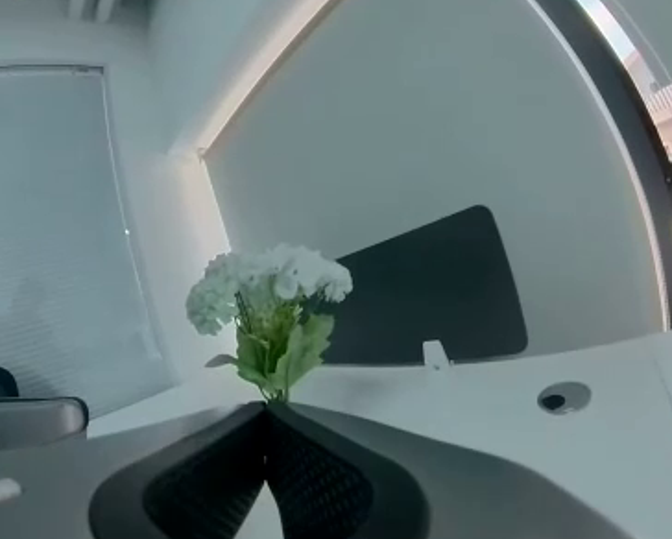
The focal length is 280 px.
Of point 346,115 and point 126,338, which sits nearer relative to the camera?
point 346,115

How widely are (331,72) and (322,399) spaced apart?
80.3 centimetres

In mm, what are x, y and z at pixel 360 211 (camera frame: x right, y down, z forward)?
(66, -150, 721)

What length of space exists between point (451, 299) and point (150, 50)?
182.7 centimetres

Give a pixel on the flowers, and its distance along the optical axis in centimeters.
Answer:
(270, 296), 22.2 centimeters

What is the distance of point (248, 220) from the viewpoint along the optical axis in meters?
1.02

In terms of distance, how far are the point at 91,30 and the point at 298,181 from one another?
1.55 m

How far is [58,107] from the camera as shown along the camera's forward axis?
0.74 m

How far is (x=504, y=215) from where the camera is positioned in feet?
1.72

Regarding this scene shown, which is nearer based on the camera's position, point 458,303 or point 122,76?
point 458,303

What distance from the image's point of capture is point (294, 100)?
769 millimetres

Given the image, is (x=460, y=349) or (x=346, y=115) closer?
(x=460, y=349)

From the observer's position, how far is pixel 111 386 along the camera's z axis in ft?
2.42

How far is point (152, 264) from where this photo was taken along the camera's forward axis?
0.93 metres

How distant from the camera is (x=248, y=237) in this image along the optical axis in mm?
1038

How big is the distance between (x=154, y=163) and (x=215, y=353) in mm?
876

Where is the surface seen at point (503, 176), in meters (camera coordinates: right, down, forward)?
(0.331, -0.177, 0.511)

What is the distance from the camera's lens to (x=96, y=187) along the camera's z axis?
83.5 cm
